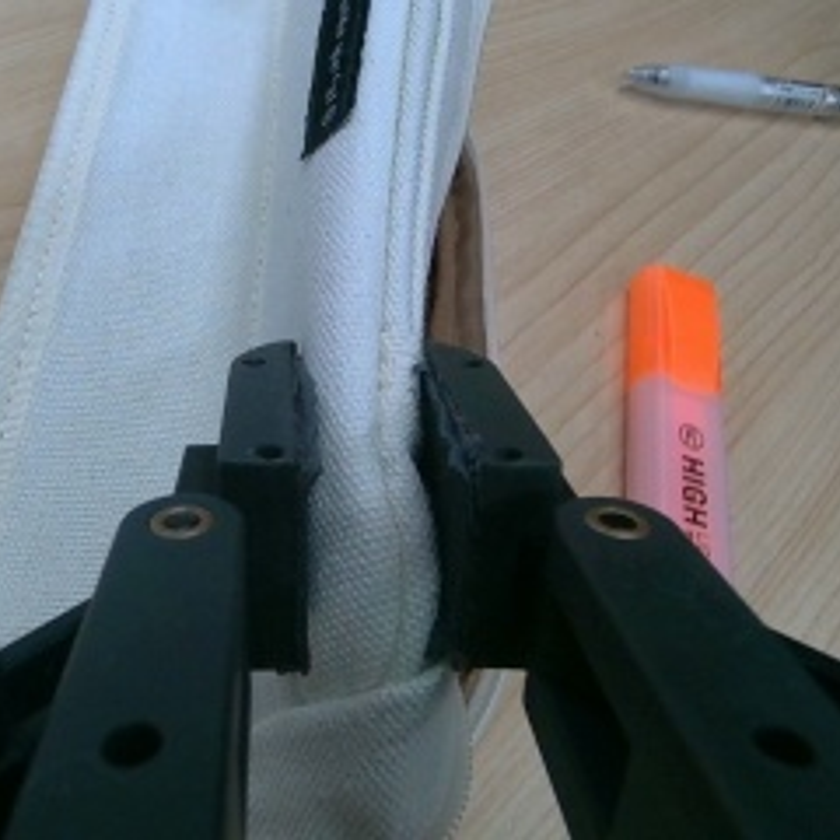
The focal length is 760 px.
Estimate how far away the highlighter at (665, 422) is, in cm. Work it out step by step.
True size ≈ 2.3 cm
Edge pixels: (628, 424), (719, 420)
Size in pixels = √((719 - 628)² + (424 - 420)²) = 91 px
Depth = focal length · true size / size in pixels = 760 · 2.3 / 91 = 19.2 cm
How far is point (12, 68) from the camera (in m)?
0.21
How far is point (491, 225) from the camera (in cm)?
22.9
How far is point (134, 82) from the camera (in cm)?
21.8
